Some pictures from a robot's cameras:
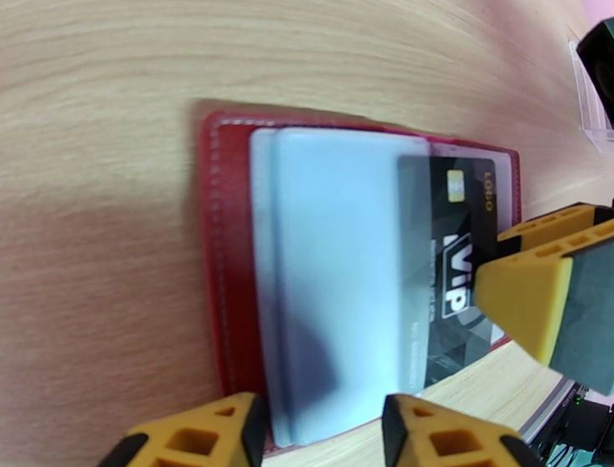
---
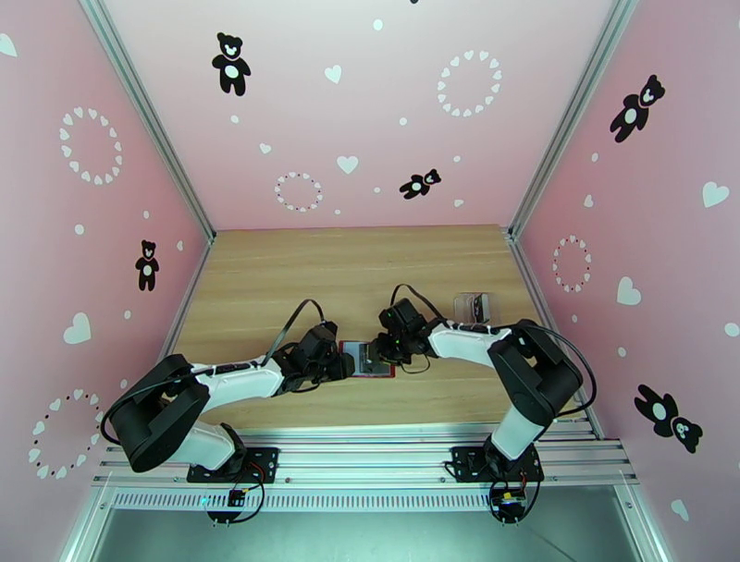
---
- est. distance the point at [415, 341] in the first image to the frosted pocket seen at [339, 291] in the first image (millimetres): 39
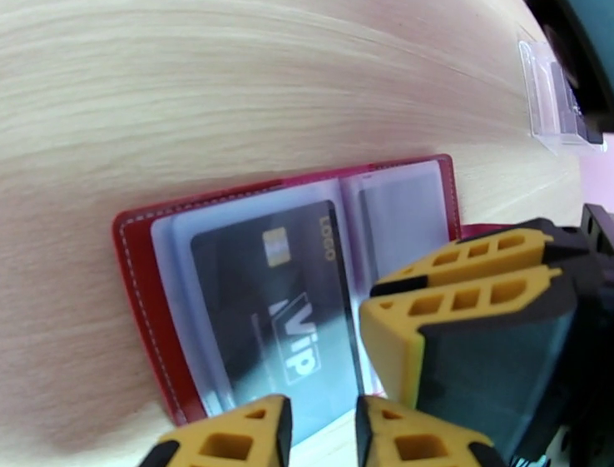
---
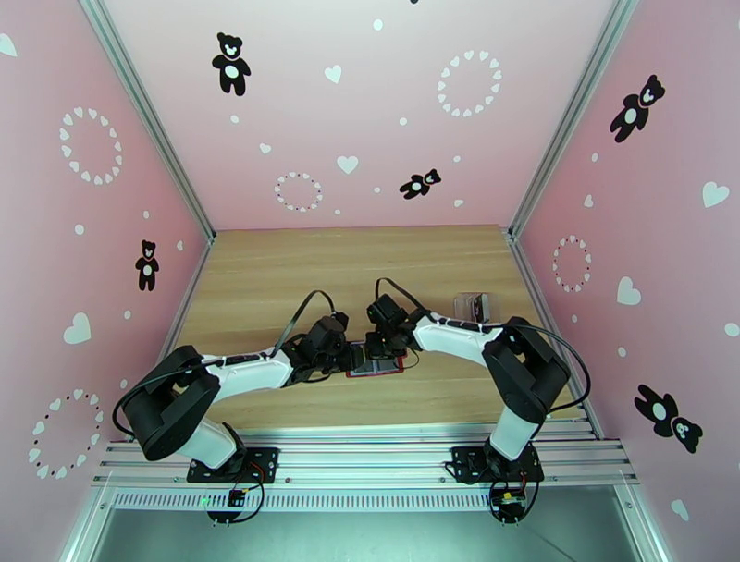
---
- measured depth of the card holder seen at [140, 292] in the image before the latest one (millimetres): 89
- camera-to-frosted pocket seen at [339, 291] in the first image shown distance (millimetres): 97
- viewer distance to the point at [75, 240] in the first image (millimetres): 71
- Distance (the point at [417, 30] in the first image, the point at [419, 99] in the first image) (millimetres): 33
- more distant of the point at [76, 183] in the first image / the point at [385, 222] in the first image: point at [385, 222] in the first image
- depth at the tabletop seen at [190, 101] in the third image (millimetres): 101
